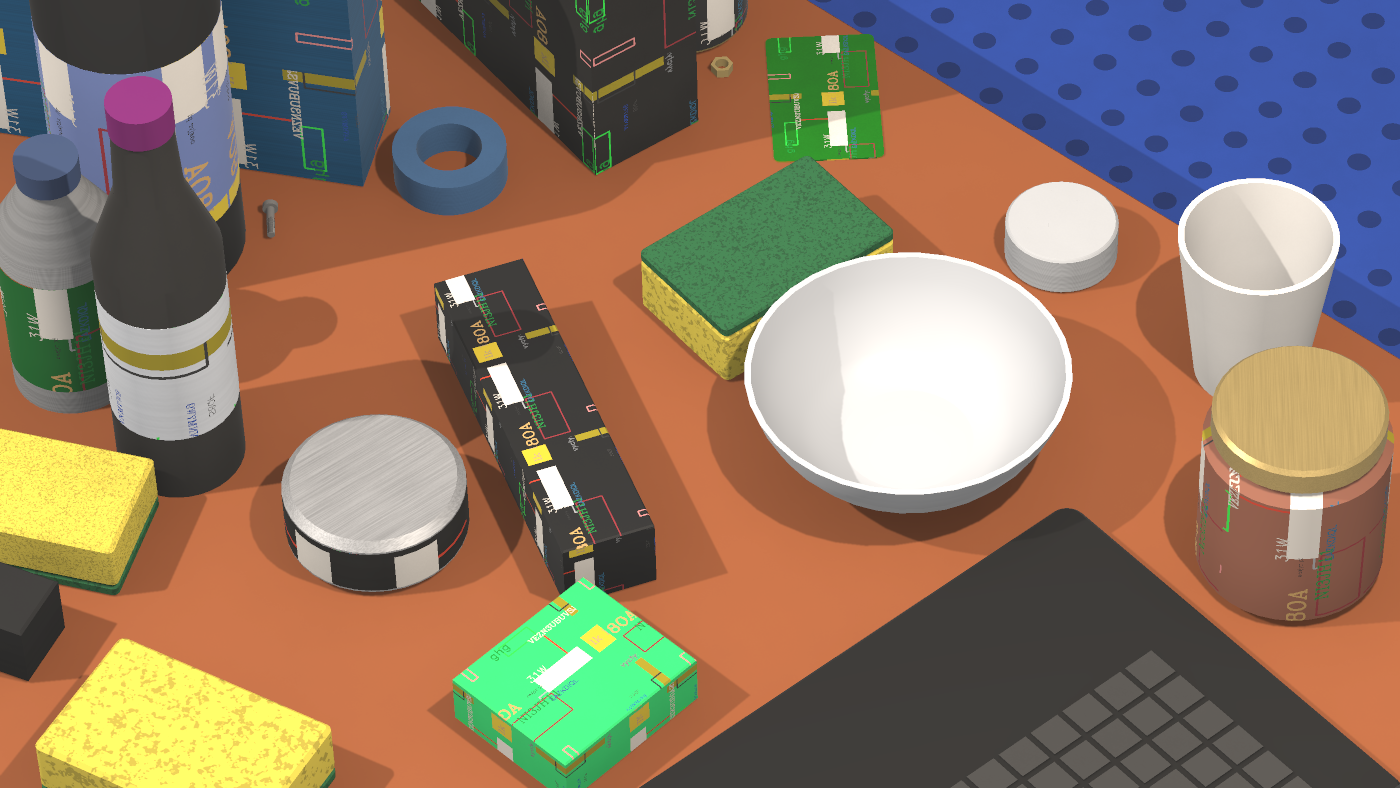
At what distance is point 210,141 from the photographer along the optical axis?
2.80 meters

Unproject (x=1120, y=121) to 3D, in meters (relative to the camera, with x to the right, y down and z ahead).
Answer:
(0.270, -0.175, 3.837)

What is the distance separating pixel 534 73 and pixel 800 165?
0.15m

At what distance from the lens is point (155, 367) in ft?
8.88

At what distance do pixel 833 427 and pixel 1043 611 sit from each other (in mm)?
152

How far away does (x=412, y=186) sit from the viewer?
9.470 ft

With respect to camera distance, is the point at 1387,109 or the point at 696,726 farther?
the point at 1387,109

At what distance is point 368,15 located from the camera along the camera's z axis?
9.386ft

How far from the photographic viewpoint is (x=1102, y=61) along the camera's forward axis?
387.4 cm

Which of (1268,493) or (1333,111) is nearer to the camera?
(1268,493)

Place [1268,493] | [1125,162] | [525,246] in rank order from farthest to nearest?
[1125,162] → [525,246] → [1268,493]

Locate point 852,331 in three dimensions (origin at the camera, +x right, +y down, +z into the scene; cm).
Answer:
(7.2, -2.9, 280.7)

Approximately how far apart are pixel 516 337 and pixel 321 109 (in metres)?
0.17

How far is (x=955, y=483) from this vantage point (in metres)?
2.76

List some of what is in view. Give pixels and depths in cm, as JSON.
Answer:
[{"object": "jar", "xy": [1294, 483], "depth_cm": 263.9}, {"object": "bolt", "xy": [270, 212], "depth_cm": 288.8}]

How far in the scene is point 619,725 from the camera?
2.65 metres

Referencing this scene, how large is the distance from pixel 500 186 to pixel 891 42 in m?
1.02

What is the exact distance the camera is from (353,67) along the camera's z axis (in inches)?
112.06
